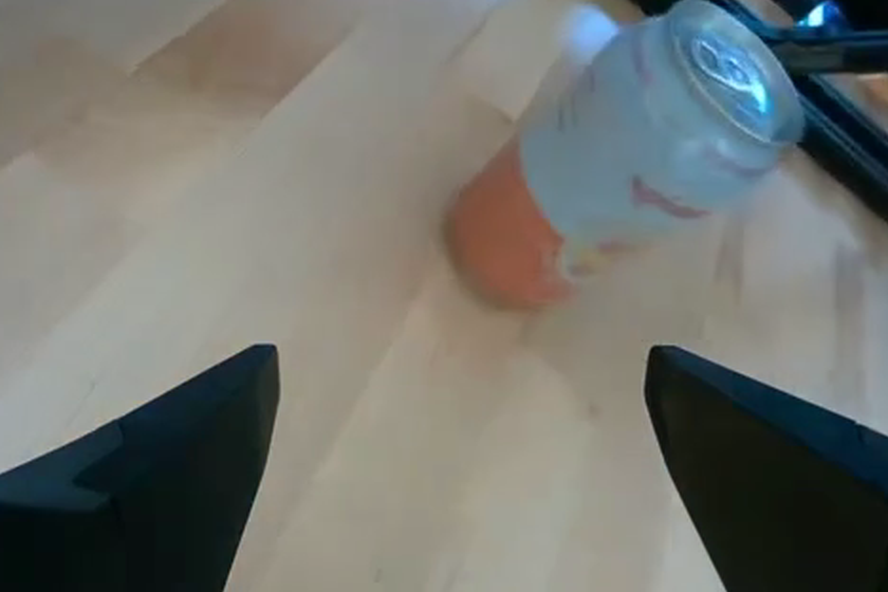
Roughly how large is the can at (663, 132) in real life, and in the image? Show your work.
Real span ≈ 13.3 cm
Endpoints: (495, 301), (758, 38)
Span in the image = sqrt((758 - 495)^2 + (301 - 38)^2) = 372 px
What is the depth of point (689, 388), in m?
0.09
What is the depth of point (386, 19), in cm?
30.8
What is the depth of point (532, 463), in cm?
23.7
